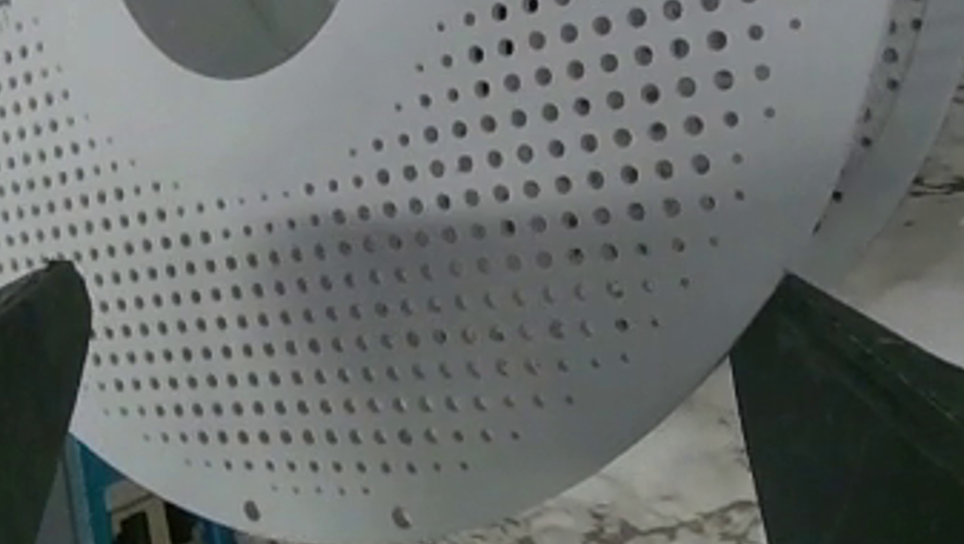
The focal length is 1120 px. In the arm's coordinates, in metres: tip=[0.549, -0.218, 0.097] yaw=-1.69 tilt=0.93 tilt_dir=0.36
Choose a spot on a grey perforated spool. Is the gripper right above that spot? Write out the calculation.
Grey perforated spool: pixel (419, 230)
Spot straight below the gripper: (435, 294)
Error right in the picture: about -0.002 m
Error up in the picture: about 0.009 m
Picture right, in the arm's axes = (cos(yaw), sin(yaw)) = (cos(-1.69), sin(-1.69)) = (-0.119, -0.993)
Picture up, in the arm's axes = (-sin(yaw), cos(yaw)) = (0.993, -0.119)
Move = error right * picture right + error up * picture up = -0.002 * (-0.119, -0.993) + 0.009 * (0.993, -0.119) = (0.009, 0.001) m
New position = tip + move = (0.549, -0.218) + (0.009, 0.001) = (0.558, -0.217) m
Distance to move = sqrt(0.009^2 + 0.001^2) = 0.009 m
Lined up (within 0.02 m)? 0.009 < 0.02, so yes
